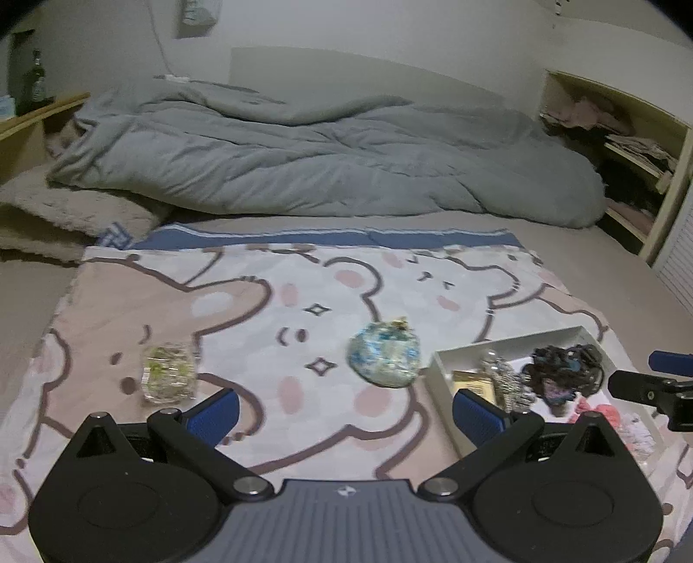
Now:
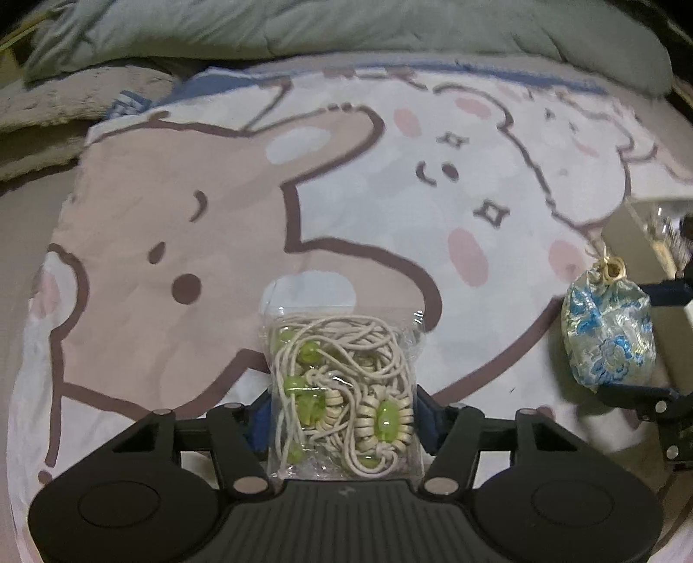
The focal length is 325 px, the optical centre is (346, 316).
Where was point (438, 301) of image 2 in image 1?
[261, 420]
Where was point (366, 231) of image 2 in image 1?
[233, 372]
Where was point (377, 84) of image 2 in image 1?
[282, 258]
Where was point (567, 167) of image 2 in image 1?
[415, 325]
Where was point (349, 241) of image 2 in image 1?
[221, 377]
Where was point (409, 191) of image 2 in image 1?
[268, 348]
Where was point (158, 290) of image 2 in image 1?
[112, 382]
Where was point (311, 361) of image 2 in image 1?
hidden
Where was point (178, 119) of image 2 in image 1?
[145, 264]
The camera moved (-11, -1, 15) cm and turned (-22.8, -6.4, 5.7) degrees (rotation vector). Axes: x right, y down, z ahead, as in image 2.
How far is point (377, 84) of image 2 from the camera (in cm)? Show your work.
Same point in image 1: (282, 258)
Lens distortion: too large to triangulate
Depth ≈ 31.5 cm
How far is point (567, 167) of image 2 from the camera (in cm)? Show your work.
Same point in image 1: (415, 325)
Lens distortion: too large to triangulate
Depth ≈ 28.2 cm
